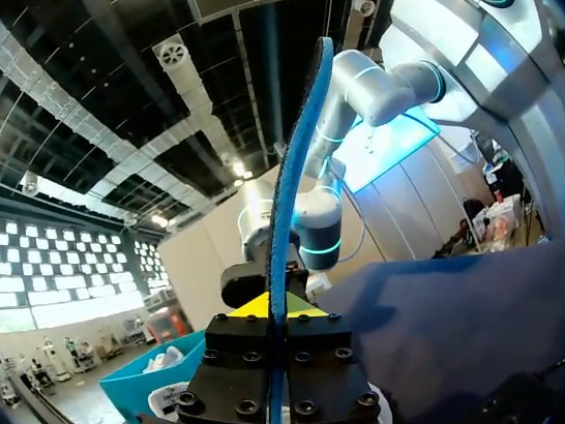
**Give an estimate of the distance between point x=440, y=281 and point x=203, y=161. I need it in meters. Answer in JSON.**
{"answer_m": 7.131}

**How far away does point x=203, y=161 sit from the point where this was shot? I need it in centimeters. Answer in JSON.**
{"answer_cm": 664.0}

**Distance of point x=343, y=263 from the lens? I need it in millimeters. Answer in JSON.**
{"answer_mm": 2126}

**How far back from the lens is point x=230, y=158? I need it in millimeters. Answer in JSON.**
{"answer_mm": 6763}

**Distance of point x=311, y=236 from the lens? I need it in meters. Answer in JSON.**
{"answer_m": 0.410}

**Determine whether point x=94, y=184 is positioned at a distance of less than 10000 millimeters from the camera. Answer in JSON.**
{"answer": true}

